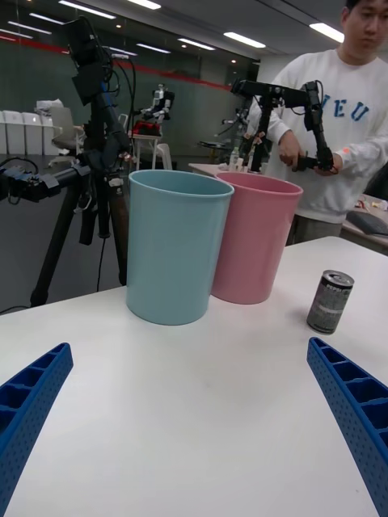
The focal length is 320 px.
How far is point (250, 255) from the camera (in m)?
0.533
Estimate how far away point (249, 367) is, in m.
0.430
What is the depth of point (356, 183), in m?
1.145
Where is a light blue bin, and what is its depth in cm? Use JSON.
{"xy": [175, 234], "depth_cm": 41.4}
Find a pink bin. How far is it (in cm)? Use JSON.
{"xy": [259, 220], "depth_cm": 50.2}
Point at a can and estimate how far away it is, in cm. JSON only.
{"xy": [331, 295], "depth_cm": 50.3}
